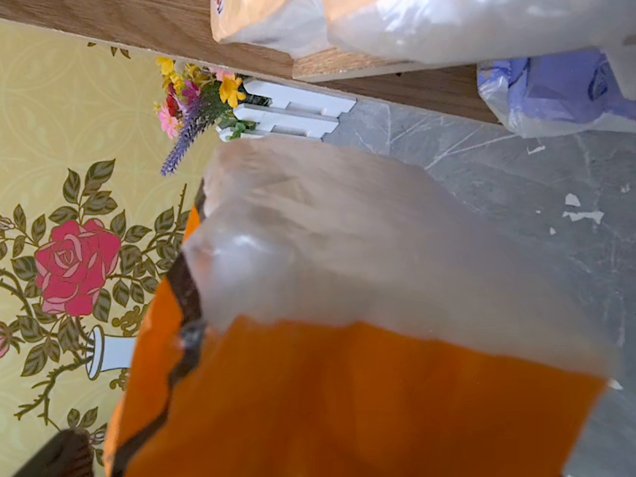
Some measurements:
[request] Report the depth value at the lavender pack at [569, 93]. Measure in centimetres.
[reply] 23.9 cm
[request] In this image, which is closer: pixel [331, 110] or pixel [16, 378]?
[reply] pixel [331, 110]
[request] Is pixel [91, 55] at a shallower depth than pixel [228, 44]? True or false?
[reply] false
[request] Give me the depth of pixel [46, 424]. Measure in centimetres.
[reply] 64.7 cm
